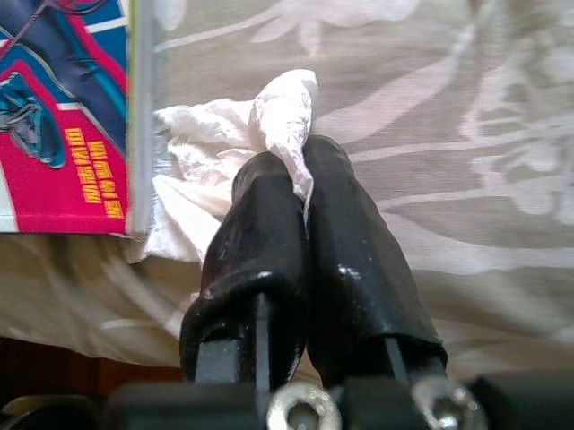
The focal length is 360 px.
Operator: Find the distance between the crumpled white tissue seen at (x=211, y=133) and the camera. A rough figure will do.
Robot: It's roughly 12 cm from the lens.
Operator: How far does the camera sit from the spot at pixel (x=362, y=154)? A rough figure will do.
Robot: Somewhere near 11 cm.
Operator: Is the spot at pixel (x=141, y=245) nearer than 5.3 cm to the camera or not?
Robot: no
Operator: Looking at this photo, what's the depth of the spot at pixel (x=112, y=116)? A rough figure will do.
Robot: 13 cm, roughly.
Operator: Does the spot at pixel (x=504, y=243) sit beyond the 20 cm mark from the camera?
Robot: no
